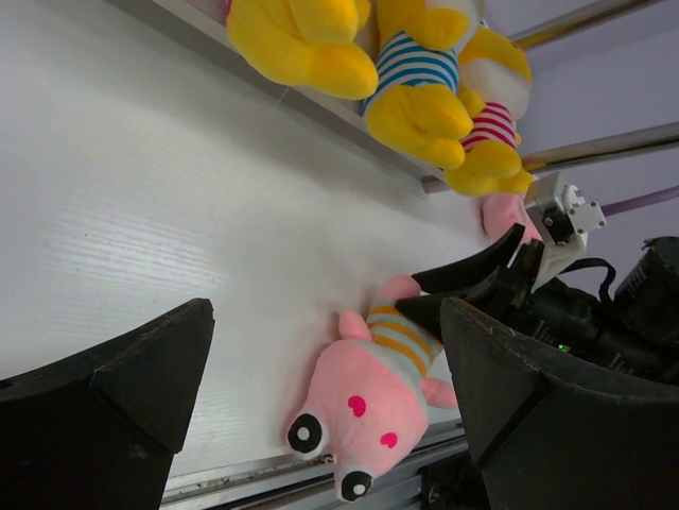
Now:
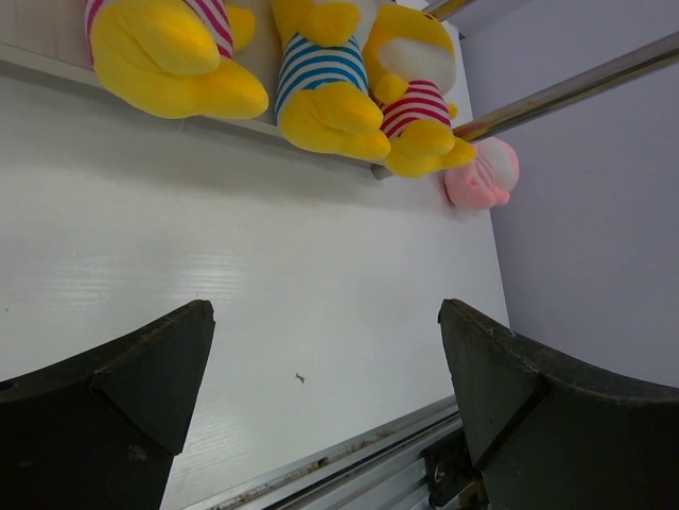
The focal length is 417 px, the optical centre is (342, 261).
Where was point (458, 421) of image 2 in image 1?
[458, 444]
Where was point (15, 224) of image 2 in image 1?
[108, 154]
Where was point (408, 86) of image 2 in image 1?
[485, 106]
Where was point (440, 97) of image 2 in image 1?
[511, 123]
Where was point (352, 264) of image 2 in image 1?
[390, 268]
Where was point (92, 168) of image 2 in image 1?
[184, 117]
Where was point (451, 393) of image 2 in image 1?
[455, 417]
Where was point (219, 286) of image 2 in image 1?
[272, 259]
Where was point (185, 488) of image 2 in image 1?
[207, 450]
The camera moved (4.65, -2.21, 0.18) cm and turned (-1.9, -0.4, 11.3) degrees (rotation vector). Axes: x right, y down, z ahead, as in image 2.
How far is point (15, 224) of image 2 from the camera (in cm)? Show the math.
Same point in image 1: (108, 154)
Lens distortion: small
Without the rotation = (108, 154) rotated by (1.9, 0.4, -11.3) degrees = (92, 188)
Parallax in x = 92 − 15 = 77 px
Pixels from centre = 92 − 342 = -250 px
Depth = (focal length × move right − pixels from centre × move ahead) ÷ parallax = (417 × 4.65 − (-250) × 0.18) ÷ 77 = (1939.05 − (-45)) ÷ 77 = 1984.05 ÷ 77 = 25.8 cm
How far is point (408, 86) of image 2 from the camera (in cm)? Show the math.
Same point in image 1: (485, 106)
Lens distortion: small
Without the rotation = (485, 106) rotated by (1.9, 0.4, -11.3) degrees = (455, 64)
Parallax in x = 455 − 408 = 47 px
Pixels from centre = 455 − 342 = 113 px
Depth = (focal length × move right − pixels from centre × move ahead) ÷ parallax = (417 × 4.65 − 113 × 0.18) ÷ 47 = (1939.05 − 20.34) ÷ 47 = 1918.71 ÷ 47 = 40.8 cm
